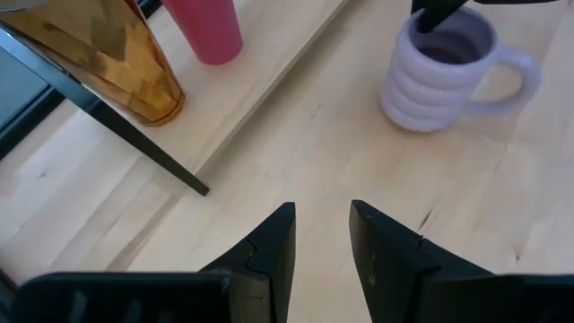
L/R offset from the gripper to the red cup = 4 in to the left
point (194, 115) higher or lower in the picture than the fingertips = higher
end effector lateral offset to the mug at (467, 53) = 6 in to the right
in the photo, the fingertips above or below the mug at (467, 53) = below
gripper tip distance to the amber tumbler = 8 in
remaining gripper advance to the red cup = 8 in
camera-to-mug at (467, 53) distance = 11 in
